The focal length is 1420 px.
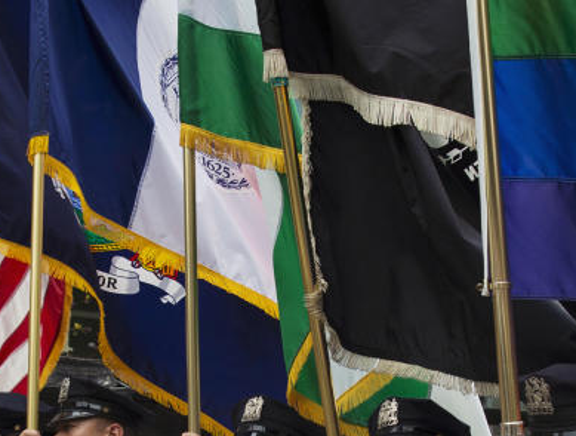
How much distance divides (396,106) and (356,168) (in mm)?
426

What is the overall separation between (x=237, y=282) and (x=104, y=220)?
62 cm

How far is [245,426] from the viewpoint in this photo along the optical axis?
17.4 ft

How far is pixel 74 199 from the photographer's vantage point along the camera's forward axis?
6300 millimetres

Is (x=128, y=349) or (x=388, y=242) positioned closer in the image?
(x=388, y=242)

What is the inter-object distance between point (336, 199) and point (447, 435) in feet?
3.08

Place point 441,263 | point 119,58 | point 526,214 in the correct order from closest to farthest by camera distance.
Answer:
point 526,214 < point 441,263 < point 119,58

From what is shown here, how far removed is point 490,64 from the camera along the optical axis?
153 inches

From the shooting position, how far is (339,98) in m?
4.35

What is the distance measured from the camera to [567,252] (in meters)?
3.90

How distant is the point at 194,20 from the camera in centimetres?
507

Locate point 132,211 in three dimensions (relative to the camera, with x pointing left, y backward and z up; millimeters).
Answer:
(655, -6141, 25)

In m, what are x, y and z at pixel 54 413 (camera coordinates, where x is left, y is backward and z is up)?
(1.02, -6.29, -0.85)

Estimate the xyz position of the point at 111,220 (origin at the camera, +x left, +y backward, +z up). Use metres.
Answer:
(0.73, -6.07, -0.01)

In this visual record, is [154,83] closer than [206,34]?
No

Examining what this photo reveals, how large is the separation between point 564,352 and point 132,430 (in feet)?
6.82

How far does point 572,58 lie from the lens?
156 inches

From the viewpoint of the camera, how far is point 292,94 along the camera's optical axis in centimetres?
441

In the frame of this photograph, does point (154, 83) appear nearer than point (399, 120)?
No

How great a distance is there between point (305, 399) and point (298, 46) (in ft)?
5.31

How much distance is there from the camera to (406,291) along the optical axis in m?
4.55

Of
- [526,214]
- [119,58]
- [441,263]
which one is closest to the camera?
[526,214]

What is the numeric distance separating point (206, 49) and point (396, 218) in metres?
0.99
